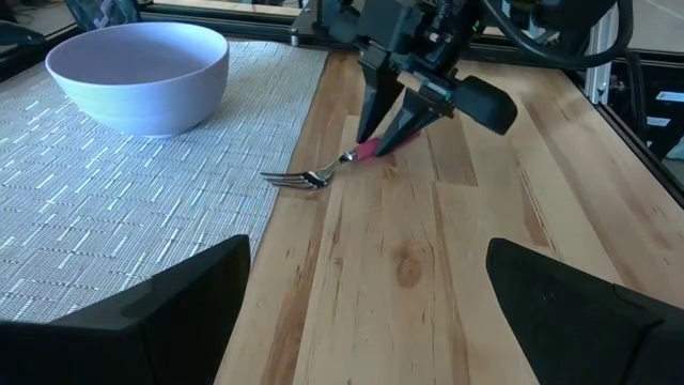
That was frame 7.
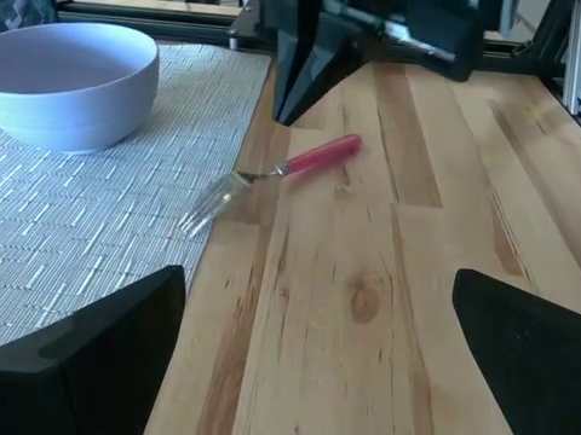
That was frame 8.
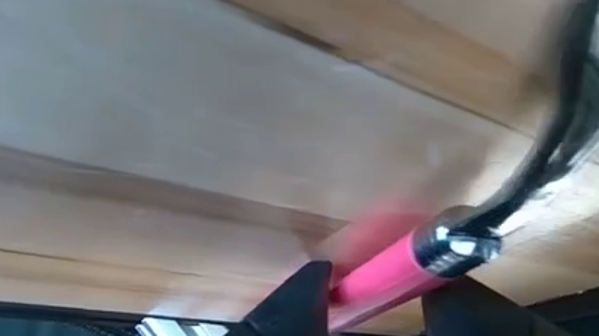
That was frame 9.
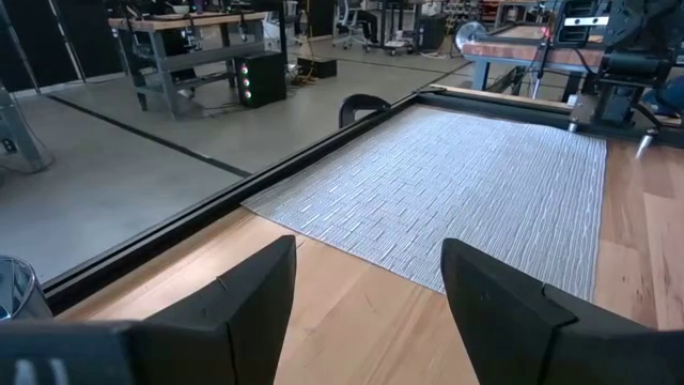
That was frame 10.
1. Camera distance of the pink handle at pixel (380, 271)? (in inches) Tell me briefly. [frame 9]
Looks like 3.3 inches.
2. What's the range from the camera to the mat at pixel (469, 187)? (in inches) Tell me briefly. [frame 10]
That's 18.4 inches.
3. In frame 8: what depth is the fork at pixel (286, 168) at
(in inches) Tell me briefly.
That's 13.2 inches.
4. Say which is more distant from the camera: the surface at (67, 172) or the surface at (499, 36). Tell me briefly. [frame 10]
Looks like the surface at (67, 172).
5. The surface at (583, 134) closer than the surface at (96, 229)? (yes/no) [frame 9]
yes
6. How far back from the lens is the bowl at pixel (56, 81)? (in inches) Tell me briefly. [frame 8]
Maybe 14.8 inches.
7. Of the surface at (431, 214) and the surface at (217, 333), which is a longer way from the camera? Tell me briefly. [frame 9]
The surface at (217, 333) is more distant.
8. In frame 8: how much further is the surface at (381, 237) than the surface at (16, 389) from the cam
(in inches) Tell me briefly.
Close to 9.4 inches.
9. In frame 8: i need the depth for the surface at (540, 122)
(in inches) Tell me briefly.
16.9 inches.
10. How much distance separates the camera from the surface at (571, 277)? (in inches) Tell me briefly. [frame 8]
It's about 10.5 inches away.
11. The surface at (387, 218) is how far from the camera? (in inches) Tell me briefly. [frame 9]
I'd estimate 3.3 inches.
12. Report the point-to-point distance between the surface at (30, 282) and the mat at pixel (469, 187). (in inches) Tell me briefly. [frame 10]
Best guess: 17.4 inches.
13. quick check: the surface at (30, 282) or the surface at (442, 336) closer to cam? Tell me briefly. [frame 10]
Going with the surface at (30, 282).
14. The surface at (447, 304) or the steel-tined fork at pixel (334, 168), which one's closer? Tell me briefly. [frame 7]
The surface at (447, 304), by the look of it.
